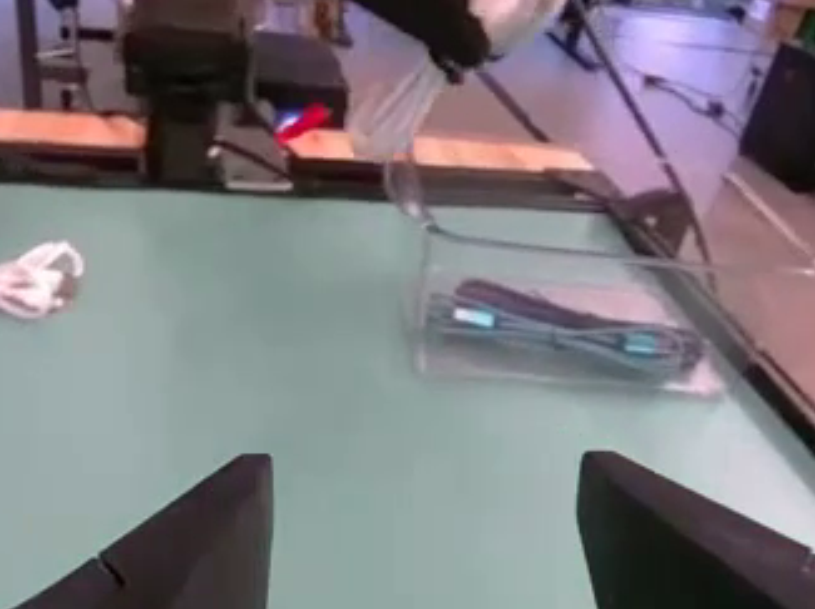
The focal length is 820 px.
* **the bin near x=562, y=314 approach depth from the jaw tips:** 14.3 inches.
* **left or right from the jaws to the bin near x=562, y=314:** Right.
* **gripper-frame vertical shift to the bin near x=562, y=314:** Down 3.6 inches.
